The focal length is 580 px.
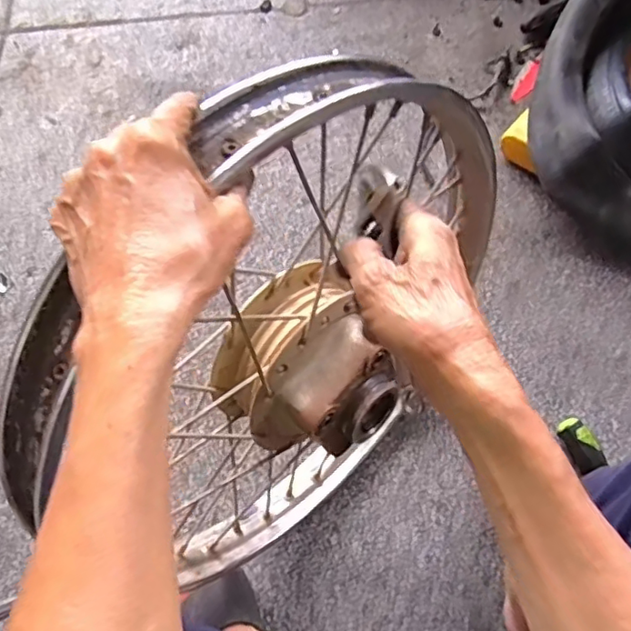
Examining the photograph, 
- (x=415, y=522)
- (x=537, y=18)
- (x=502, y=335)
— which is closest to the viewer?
(x=415, y=522)

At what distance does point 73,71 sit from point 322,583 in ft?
2.821

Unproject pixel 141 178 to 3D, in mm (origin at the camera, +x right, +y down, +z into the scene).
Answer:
(-75, -59, 260)

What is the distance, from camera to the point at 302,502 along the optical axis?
639 millimetres

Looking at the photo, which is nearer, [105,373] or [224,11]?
[105,373]

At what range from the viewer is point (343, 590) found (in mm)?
650

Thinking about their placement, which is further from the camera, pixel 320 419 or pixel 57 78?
pixel 57 78

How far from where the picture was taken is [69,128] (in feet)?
3.023

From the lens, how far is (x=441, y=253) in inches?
11.45

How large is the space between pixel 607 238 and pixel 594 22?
0.946ft

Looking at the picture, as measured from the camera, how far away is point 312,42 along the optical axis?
96.1 centimetres

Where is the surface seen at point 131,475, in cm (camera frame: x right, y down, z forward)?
(-6.9, 6.0, 21.9)

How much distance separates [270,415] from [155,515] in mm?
234

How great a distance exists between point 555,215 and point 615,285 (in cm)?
12.6

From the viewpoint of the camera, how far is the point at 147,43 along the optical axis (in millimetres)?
977

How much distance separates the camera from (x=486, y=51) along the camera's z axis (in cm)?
91.7

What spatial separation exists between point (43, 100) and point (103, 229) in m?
0.822

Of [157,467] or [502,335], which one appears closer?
[157,467]

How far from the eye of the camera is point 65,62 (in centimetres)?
97.8

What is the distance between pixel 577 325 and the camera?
0.746 meters

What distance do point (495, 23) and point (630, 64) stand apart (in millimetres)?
228

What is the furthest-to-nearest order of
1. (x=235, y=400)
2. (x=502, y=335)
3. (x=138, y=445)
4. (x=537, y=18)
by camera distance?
(x=537, y=18), (x=502, y=335), (x=235, y=400), (x=138, y=445)

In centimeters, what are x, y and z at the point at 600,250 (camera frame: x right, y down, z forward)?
(38.6, -8.8, 77.9)
